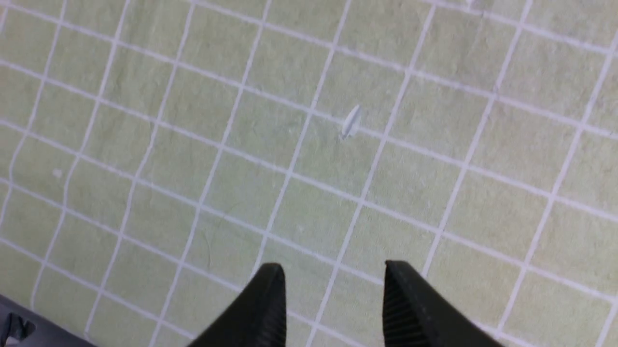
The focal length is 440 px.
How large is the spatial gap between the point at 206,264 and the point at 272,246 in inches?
1.79

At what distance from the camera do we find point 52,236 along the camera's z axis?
1.009ft

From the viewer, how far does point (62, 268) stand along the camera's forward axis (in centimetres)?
30.6

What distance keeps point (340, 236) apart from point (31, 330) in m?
0.441

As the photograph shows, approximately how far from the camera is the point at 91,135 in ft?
0.986

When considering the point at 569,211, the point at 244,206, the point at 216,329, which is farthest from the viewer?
the point at 244,206

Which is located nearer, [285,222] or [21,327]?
[285,222]

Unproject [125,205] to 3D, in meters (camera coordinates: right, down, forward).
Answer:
(-0.129, 0.016, 0.294)

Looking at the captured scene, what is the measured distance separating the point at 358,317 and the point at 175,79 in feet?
0.627

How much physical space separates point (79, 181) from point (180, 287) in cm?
10.2

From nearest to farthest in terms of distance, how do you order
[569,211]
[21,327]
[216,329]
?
[216,329] → [569,211] → [21,327]

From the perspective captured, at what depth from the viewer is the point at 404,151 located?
25.7 cm

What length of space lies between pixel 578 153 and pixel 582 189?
0.064 ft

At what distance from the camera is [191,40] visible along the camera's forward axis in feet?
0.933

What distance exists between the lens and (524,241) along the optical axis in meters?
0.242

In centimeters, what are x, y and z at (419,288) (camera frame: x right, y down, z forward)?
(2.2, 2.4, 9.7)

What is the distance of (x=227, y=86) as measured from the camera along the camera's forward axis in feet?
0.918

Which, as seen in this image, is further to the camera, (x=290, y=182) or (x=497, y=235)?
(x=290, y=182)

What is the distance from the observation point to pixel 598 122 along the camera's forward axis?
23.4cm

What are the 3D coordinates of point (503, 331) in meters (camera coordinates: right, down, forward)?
(0.102, 0.083, 0.243)

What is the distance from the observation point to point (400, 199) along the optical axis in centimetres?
25.7

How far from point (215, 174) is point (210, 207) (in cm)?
2.2
